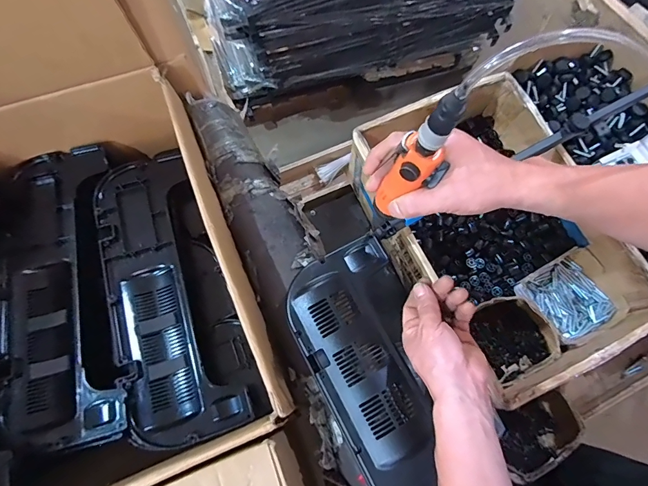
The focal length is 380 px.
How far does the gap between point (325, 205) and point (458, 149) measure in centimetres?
49.6

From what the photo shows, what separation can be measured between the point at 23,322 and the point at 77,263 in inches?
4.46

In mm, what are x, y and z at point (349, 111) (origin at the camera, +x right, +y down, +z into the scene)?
(115, -575, 1682)

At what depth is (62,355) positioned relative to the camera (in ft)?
2.01

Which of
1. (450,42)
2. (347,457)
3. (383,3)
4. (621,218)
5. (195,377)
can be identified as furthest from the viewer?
(450,42)

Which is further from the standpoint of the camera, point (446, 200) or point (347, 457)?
point (347, 457)

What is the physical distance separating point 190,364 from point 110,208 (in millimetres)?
307

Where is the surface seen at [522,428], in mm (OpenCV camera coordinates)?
(377, 353, 701)

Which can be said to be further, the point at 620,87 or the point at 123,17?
the point at 620,87

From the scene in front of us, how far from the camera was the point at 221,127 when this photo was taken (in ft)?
2.23

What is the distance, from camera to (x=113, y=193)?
0.70m

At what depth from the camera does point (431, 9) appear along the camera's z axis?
1305mm

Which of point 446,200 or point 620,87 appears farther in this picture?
point 620,87

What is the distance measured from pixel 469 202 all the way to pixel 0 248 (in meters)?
0.72

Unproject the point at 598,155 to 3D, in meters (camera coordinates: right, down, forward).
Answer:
(0.594, -0.189, 0.789)

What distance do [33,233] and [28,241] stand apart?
0.02 m

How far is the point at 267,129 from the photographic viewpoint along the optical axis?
5.510 feet

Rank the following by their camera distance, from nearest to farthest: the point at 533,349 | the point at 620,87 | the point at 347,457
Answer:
the point at 347,457
the point at 533,349
the point at 620,87

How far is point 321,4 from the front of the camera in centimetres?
126.0

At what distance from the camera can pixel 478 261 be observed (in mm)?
754

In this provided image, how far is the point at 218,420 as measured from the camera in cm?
57.6

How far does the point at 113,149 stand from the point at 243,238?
31.2 cm

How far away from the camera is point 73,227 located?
676mm
